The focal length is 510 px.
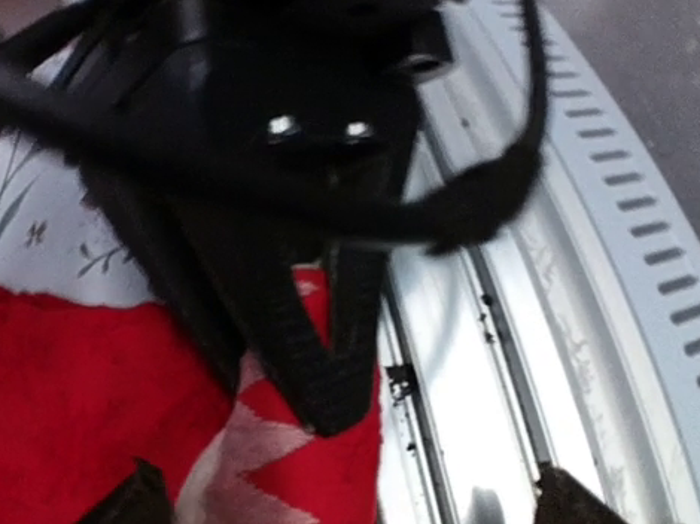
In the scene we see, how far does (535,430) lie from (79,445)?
0.399ft

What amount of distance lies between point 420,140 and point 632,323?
3.72 inches

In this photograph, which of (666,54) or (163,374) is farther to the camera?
(666,54)

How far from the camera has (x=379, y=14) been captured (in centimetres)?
9.0

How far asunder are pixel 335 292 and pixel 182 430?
54 mm

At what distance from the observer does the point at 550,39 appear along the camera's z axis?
20.2 cm

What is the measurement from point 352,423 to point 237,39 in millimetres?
78

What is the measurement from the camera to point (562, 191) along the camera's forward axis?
16.1 centimetres

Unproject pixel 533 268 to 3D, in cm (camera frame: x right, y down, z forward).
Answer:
(5.6, 0.2, 14.8)

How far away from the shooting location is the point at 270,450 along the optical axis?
9.6cm

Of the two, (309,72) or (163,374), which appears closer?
(309,72)

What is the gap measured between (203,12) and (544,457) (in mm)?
129

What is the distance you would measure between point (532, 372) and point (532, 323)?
0.015 metres

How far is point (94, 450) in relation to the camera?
11.6 cm

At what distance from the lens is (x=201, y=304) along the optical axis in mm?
107

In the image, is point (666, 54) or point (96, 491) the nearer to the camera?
point (96, 491)

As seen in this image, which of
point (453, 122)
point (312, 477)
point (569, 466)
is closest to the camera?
point (312, 477)

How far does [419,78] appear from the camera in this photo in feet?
0.369

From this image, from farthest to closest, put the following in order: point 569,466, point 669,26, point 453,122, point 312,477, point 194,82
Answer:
point 669,26, point 453,122, point 569,466, point 312,477, point 194,82

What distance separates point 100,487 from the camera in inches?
4.40

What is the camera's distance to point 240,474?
96 mm

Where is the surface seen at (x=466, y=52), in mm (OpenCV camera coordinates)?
(49, -87, 197)

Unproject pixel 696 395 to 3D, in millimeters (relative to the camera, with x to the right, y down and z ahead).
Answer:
(103, 41, 124)
